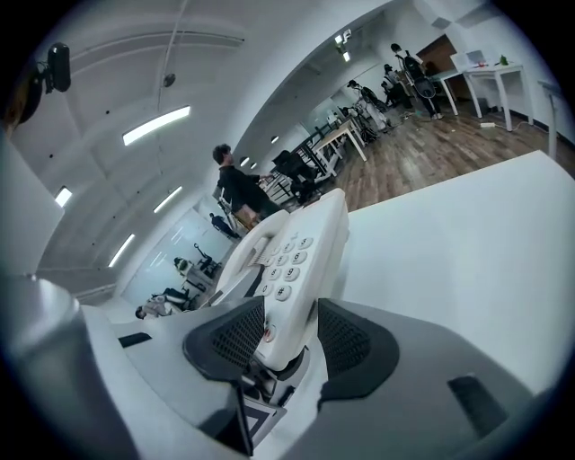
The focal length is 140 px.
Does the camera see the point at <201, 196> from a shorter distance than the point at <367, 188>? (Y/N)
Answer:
N
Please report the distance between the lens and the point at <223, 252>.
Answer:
17.5ft
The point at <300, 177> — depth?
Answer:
8.1ft
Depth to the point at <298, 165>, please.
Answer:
7.4ft
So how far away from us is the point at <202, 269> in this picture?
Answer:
14.2ft
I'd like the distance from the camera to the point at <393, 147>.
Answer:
6.0ft
